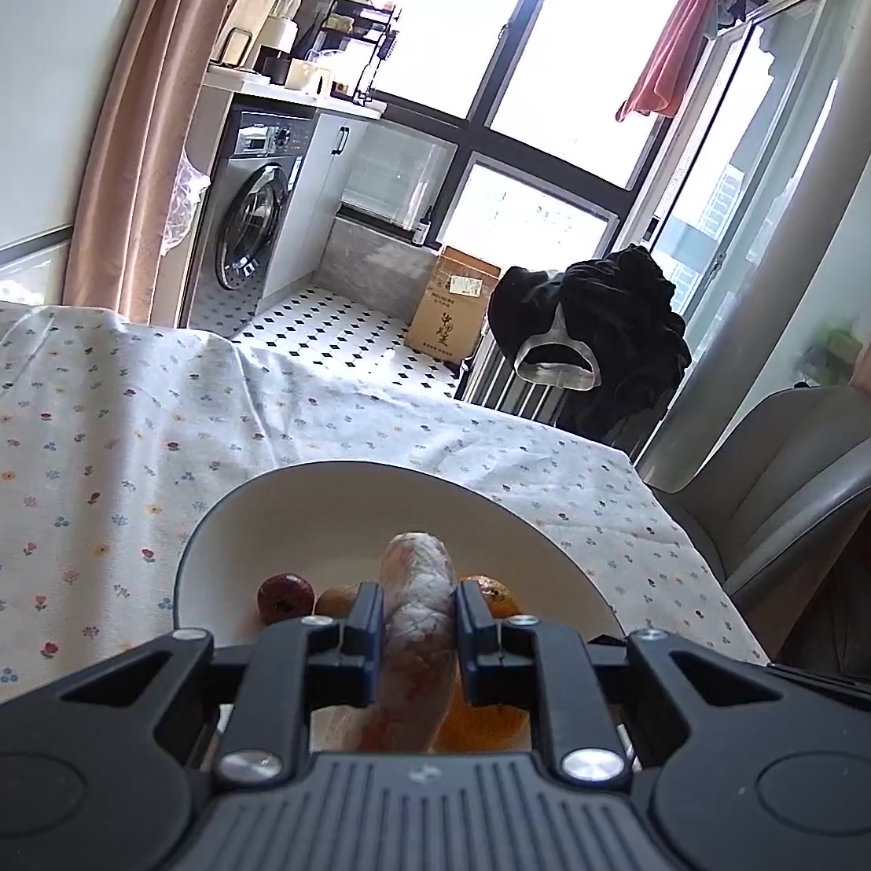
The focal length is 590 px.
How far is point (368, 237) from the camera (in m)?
2.72
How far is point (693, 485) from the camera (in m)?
1.23
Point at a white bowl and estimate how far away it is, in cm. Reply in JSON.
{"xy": [321, 522], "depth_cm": 28.4}
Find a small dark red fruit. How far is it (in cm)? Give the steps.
Location: (286, 597)
Edges: (258, 603), (313, 589)
Size in pixels = √((313 − 258)² + (603 − 589)²) = 57 px
Real size ≈ 2.4 cm
Depth = focal length × real size / size in pixels = 590 × 2.4 / 57 = 24.8 cm
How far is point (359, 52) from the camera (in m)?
2.22
